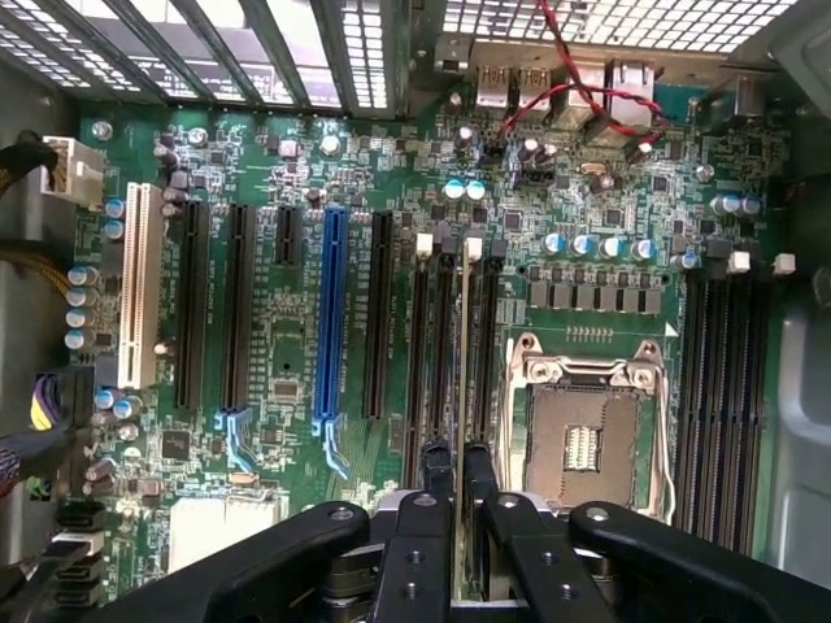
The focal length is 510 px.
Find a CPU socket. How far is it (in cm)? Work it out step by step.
Position in the image: (584, 430)
Edge pixels: (500, 419), (667, 429)
Size in the image = √((667 − 500)² + (429 − 419)²) = 167 px
Actual size ≈ 7.8 cm
Distance from the camera = focal length × actual size / size in the image = 510 × 7.8 / 167 = 23.8 cm
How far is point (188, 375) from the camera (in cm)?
21.8
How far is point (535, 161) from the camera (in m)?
0.229
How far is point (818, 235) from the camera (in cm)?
21.8
